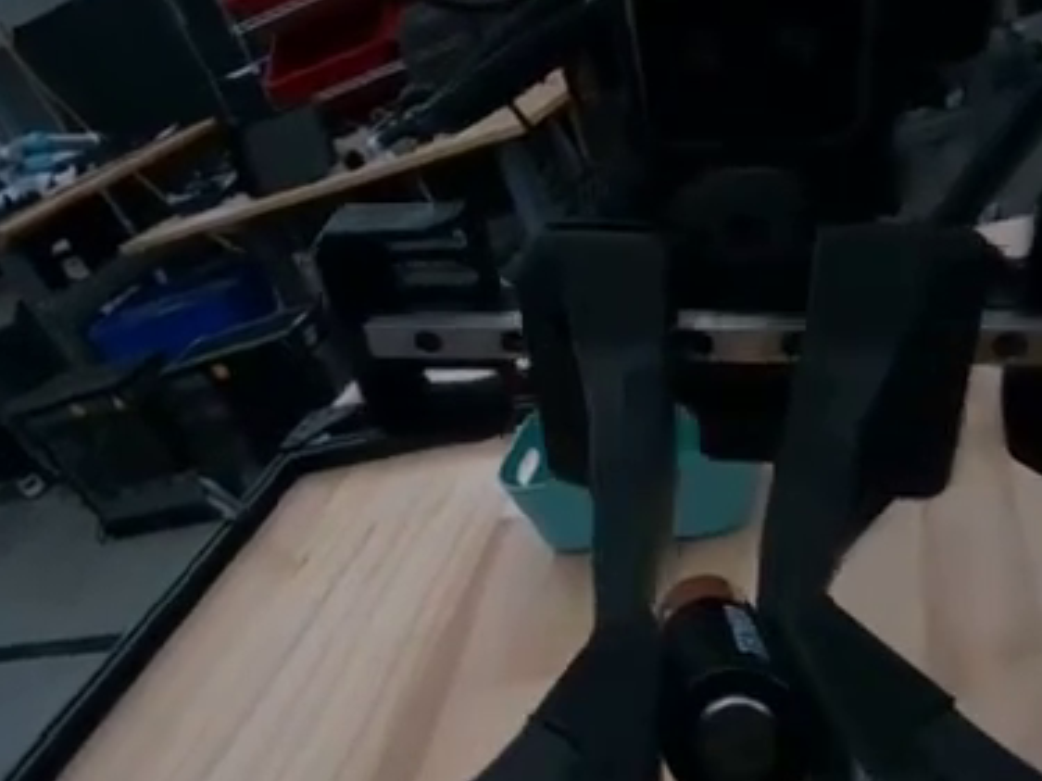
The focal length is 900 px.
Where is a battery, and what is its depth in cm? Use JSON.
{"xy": [715, 693], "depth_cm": 8.2}
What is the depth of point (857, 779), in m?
0.063
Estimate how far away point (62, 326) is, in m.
3.253
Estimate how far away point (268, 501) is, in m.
0.767
